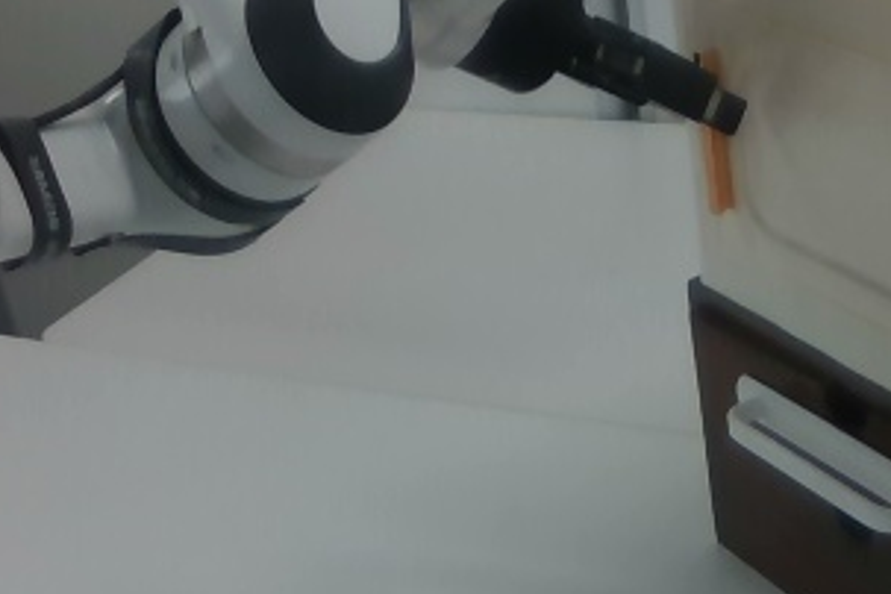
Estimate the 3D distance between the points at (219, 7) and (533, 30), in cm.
18.8
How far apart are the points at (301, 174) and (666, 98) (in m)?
0.214
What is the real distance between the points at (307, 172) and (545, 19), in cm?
16.7
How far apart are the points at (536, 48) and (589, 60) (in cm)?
3.2
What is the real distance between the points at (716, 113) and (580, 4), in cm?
10.5
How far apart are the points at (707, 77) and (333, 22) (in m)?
0.245
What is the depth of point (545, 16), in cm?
91.3
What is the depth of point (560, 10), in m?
0.917
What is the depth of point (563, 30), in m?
0.921
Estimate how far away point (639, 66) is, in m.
0.920
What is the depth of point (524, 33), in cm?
91.1
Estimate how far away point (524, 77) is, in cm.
93.5
